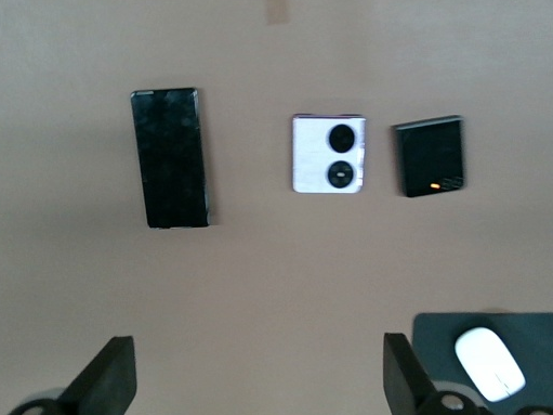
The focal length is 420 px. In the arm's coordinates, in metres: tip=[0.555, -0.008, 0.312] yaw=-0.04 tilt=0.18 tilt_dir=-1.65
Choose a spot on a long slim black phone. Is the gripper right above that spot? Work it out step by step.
Long slim black phone: pixel (166, 114)
Spot straight below the gripper: (280, 162)
Gap right in the picture: about -0.122 m
Gap up in the picture: about 0.057 m
Picture right, in the arm's axes = (cos(yaw), sin(yaw)) = (cos(-0.04), sin(-0.04)) = (0.999, -0.040)
Picture up, in the arm's axes = (-sin(yaw), cos(yaw)) = (0.040, 0.999)
Move = gap right * picture right + gap up * picture up = -0.122 * (0.999, -0.040) + 0.057 * (0.040, 0.999) = (-0.120, 0.062) m
Target = tip + move = (0.555, -0.008) + (-0.120, 0.062) = (0.435, 0.054) m
Length of the move = sqrt((-0.120)^2 + 0.062^2) = 0.135 m
Lined up (within 0.02 m)? 0.135 >= 0.02, so no
